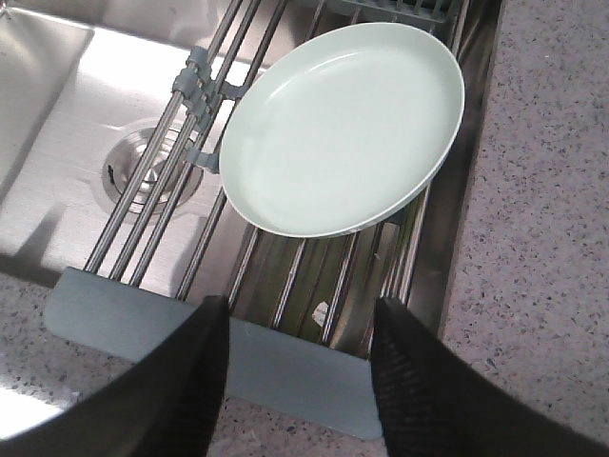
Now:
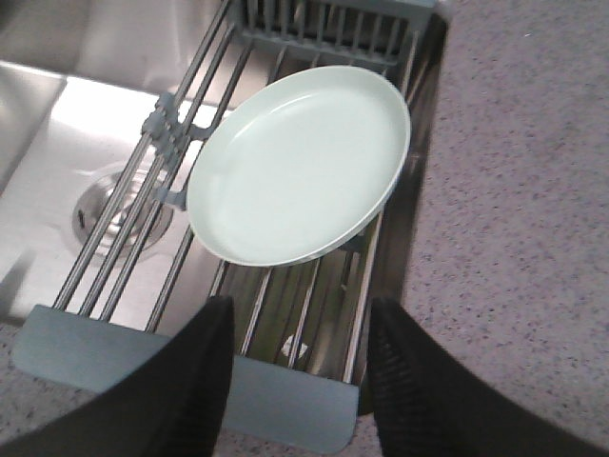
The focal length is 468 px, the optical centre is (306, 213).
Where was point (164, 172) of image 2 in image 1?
[195, 132]
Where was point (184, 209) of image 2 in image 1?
[215, 172]
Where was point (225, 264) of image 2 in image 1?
[258, 231]
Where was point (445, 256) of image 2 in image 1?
[498, 236]
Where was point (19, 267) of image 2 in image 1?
[49, 220]
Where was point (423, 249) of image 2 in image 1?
[476, 229]
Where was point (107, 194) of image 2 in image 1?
[136, 150]
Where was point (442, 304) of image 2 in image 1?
[494, 289]
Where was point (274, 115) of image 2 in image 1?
[313, 75]
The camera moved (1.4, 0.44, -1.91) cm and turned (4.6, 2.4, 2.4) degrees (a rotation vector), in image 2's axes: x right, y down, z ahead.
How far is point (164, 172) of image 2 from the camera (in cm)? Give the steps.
Match in image 1: (195, 132)
Lens distortion: small
With the camera's turn undone = (195, 132) rotated by (-4.6, -2.4, -2.4) degrees = (173, 175)
Parallax in x = 173 - 164 = 9 px, too small to triangulate
Depth by eye: about 40.1 cm
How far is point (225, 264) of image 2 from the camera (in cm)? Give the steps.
Match in image 1: (258, 231)
Lens distortion: small
With the camera's turn undone = (258, 231) rotated by (-4.6, -2.4, -2.4) degrees = (239, 271)
Parallax in x = 239 - 225 = 14 px
Pixels from centre = 239 - 306 = -67 px
Depth = (focal length * move right - pixels from centre * move ahead) / parallax = (468 * 1.4 - (-67) * (-1.91)) / 14 = (655.2 - 127.97) / 14 = 527.23 / 14 = 37.7 cm
